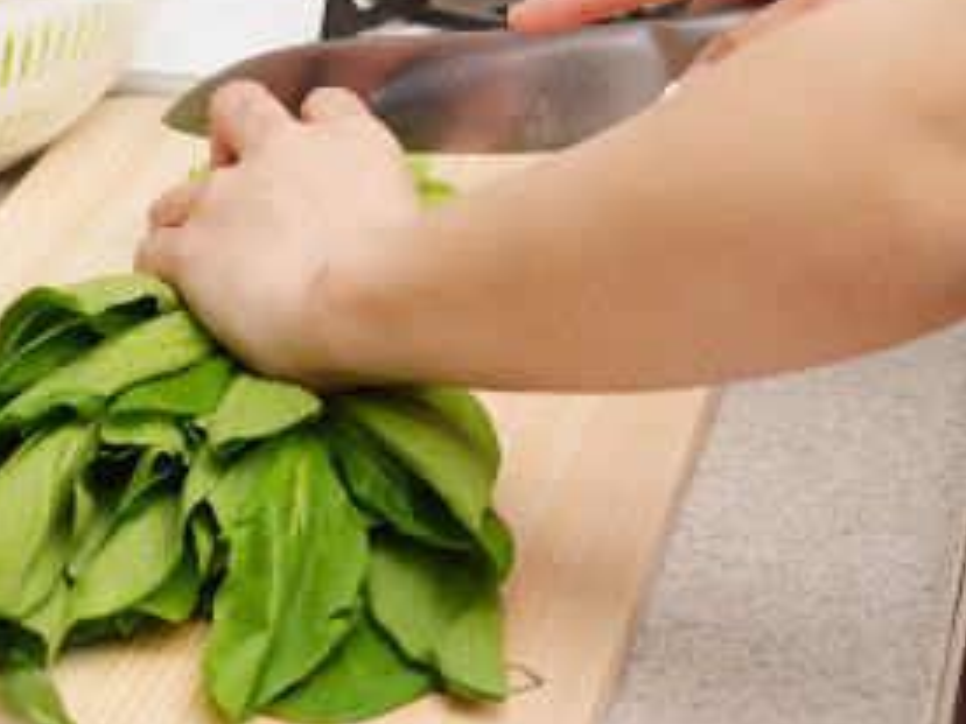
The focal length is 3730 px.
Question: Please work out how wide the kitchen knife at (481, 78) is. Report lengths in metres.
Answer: 0.04m

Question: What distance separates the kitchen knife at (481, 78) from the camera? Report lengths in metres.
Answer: 1.28m

